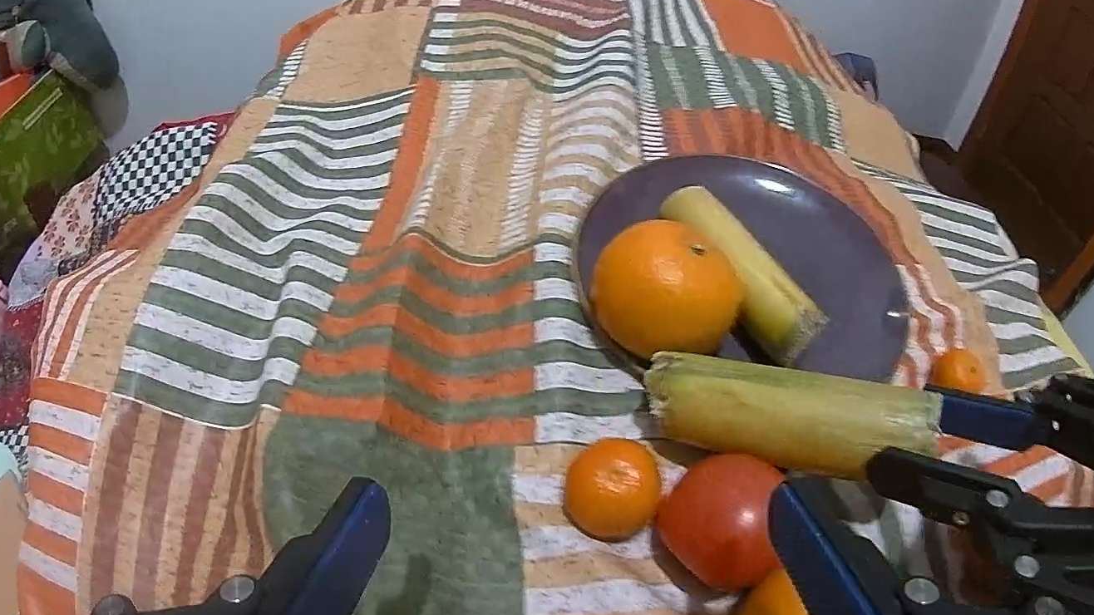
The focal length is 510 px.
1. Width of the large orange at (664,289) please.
2.5 inches
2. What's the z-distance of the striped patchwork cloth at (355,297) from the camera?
9.2 inches
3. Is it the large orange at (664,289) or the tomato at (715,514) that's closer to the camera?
the tomato
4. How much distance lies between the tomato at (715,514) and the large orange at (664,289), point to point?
3.6 inches
